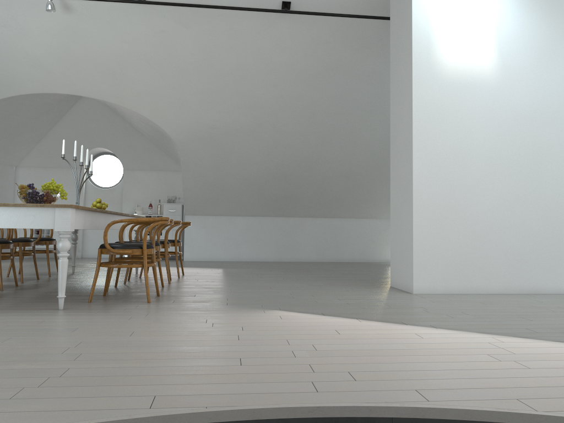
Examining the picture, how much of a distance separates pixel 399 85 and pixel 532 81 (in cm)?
141

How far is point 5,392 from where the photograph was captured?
71.9 inches

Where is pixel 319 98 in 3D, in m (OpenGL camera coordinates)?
(0.59, 1.56, -7.74)

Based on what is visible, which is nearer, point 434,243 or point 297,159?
point 434,243

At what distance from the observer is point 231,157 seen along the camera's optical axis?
8.64 meters

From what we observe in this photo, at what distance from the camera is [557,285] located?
5184 millimetres

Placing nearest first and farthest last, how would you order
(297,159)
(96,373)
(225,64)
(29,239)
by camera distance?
1. (96,373)
2. (29,239)
3. (225,64)
4. (297,159)

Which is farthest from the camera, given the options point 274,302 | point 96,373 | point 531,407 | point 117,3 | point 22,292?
point 117,3

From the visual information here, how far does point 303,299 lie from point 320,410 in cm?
271

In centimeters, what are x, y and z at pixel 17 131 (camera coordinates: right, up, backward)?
(-483, 119, -893)

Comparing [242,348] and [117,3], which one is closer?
[242,348]

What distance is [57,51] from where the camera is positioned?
270 inches

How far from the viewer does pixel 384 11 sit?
6.66 m

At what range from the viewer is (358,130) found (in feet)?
27.3

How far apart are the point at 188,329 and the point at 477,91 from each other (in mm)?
3972

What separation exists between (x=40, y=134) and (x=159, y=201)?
8.55ft

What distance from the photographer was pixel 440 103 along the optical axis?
5.17 m

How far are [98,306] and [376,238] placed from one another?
7.20 meters

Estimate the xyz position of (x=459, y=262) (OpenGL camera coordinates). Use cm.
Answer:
(185, -69, -508)

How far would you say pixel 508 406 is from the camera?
177cm

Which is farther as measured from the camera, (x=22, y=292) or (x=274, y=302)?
(x=22, y=292)

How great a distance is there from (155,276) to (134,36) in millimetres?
3801

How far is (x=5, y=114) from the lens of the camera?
810 cm
